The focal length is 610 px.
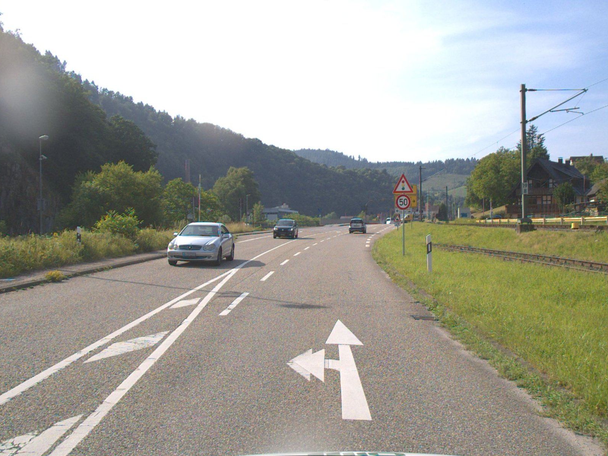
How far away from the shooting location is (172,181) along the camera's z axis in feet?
254

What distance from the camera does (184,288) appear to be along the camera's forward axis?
12.6m

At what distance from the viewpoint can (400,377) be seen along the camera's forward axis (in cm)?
588

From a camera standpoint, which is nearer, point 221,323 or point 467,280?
point 221,323

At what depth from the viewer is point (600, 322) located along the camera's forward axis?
778 centimetres

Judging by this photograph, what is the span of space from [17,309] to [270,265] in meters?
10.6

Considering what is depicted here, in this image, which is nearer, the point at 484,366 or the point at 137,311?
the point at 484,366

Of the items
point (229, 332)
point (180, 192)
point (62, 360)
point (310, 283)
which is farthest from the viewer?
point (180, 192)

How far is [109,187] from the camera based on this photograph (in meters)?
57.7

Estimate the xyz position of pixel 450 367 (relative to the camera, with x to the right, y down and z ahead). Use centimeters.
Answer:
(150, 137, 627)

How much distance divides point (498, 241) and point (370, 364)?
28.1 meters

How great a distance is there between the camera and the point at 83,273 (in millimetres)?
15855

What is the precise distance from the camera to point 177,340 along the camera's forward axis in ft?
24.3

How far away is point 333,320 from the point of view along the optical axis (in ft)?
29.9

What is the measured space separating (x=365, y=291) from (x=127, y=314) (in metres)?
5.30

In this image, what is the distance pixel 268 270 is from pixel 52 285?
611 centimetres

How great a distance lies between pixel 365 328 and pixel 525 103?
2843 centimetres

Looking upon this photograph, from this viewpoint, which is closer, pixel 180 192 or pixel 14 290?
pixel 14 290

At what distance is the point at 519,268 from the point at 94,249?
13.9 metres

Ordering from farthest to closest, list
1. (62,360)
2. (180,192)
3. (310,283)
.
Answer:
1. (180,192)
2. (310,283)
3. (62,360)

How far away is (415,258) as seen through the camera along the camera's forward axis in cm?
2016

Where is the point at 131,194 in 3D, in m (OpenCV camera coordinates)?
(-17.05, -3.13, 61.18)

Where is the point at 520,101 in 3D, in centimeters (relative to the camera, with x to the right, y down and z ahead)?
(1194, -664, 3341)
